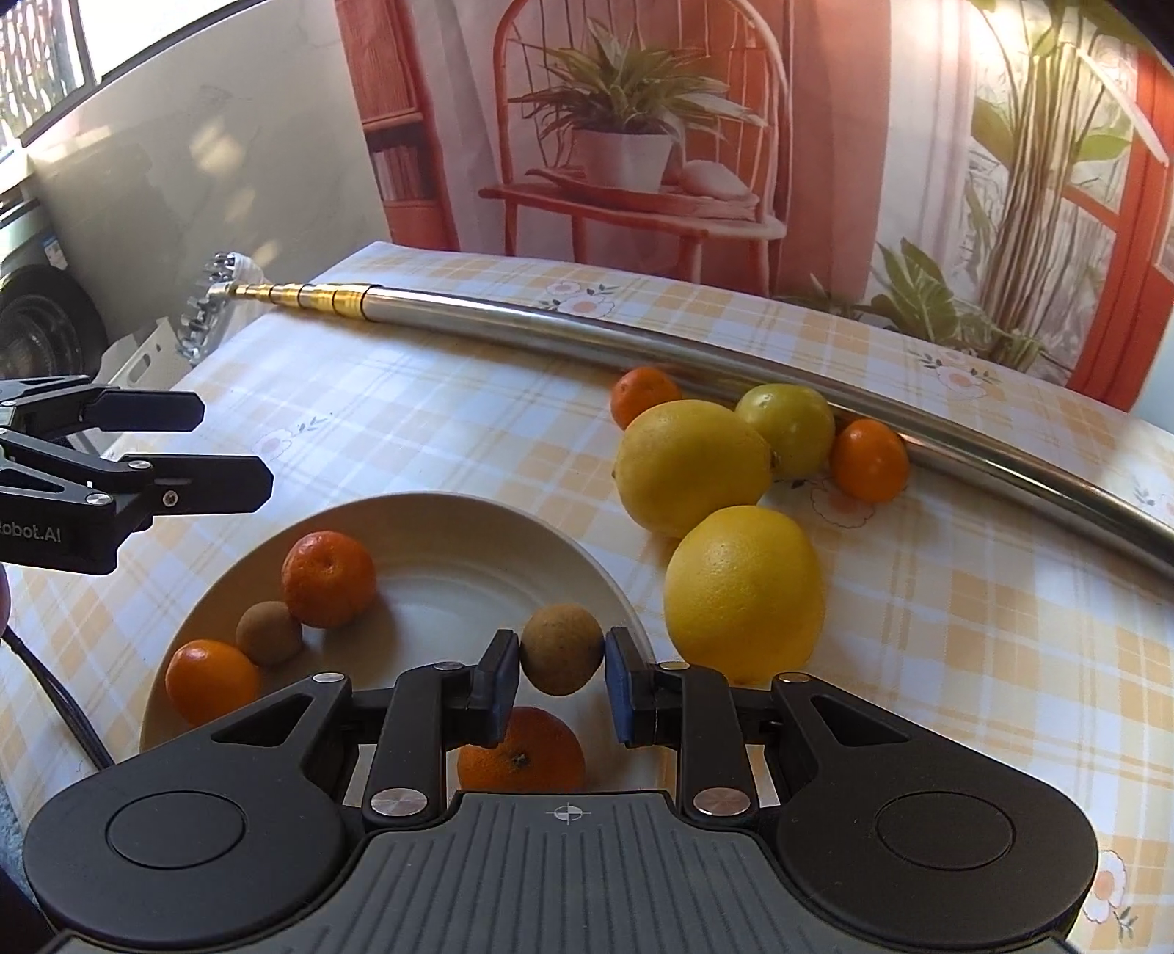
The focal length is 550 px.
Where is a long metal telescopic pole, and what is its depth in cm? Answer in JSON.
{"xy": [625, 346], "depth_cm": 28.5}
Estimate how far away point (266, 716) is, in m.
0.073
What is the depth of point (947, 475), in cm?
21.9
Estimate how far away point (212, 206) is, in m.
0.931
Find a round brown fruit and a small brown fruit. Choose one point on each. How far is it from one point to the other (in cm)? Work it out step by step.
Round brown fruit: at (562, 649), depth ≈ 13.4 cm
Small brown fruit: at (269, 631), depth ≈ 18.9 cm
Difference in the image plane ≈ 11.5 cm
Depth difference = 18.9 - 13.4 = 5.5 cm
Distance = √(difference in the image plane² + depth difference²) = √(11.5² + 5.5²) = 12.7 cm
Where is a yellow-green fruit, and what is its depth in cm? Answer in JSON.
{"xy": [791, 431], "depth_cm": 21.2}
